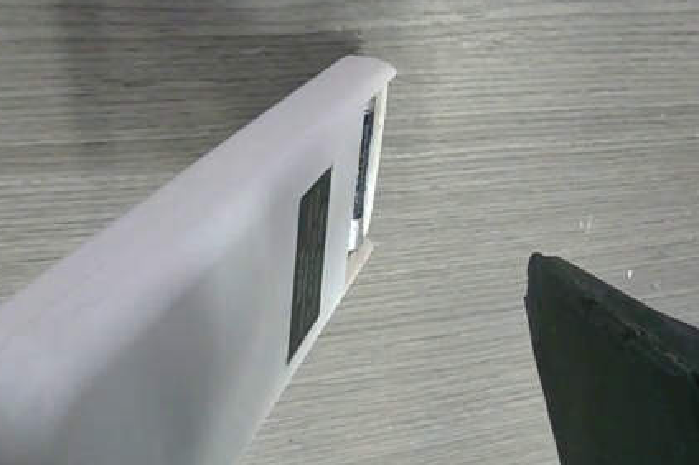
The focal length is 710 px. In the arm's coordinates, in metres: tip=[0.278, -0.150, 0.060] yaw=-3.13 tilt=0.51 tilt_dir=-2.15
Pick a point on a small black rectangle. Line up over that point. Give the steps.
Small black rectangle: at (312, 223)
Spot straight below the gripper: (329, 267)
Gap right in the image ≈ -0.007 m
Gap up in the image ≈ 0.016 m
Image right, in the arm's axes = (cos(yaw), sin(yaw)) = (cos(-3.13), sin(-3.13)) = (-1.000, -0.012)
Image up, in the arm's axes = (-sin(yaw), cos(yaw)) = (0.012, -1.000)
Move = gap right × image right + gap up × image up = -0.007 × (-1.000, -0.012) + 0.016 × (0.012, -1.000) = (0.007, -0.016) m
New position = tip + move = (0.278, -0.150) + (0.007, -0.016) = (0.285, -0.166) m
Length of the move = √(0.007² + (-0.016)²) = 0.017 m
Lined up before moving (within 0.02 m)? 0.017 < 0.02, so yes
